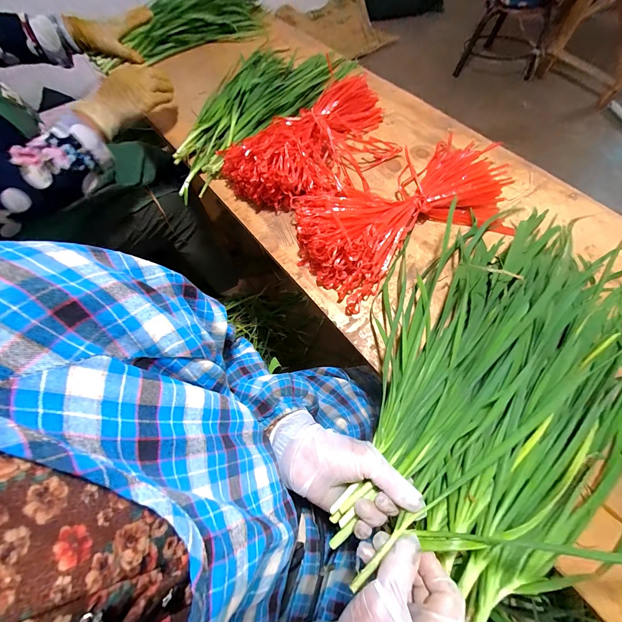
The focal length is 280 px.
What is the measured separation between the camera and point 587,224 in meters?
0.429

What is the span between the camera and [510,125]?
1.685 meters

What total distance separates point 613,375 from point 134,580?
0.486m

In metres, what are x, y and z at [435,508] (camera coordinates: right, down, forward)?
(0.123, 0.195, 0.274)

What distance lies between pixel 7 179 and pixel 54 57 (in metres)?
0.425

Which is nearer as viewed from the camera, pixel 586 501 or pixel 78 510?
pixel 78 510

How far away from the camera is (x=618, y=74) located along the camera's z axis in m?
1.339

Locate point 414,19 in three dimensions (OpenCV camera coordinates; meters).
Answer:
(0.623, -1.759, 1.671)

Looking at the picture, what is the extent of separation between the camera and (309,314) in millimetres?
1065

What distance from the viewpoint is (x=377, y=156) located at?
20.62 inches

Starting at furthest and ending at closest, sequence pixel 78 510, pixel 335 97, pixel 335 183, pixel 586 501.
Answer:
pixel 335 97
pixel 335 183
pixel 586 501
pixel 78 510

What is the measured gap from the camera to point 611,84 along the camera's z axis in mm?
1354

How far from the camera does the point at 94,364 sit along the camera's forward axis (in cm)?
14.5

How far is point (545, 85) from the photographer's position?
153.3 cm

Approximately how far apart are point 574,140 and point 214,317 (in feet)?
7.104

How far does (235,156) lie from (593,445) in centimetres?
61.7

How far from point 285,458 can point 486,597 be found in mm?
219

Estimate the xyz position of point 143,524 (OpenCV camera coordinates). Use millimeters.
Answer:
(-83, 106, 137)

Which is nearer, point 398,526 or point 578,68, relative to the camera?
point 398,526

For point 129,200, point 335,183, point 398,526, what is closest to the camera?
point 398,526

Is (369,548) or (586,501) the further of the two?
(586,501)

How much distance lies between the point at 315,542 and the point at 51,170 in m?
0.663

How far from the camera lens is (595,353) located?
332mm
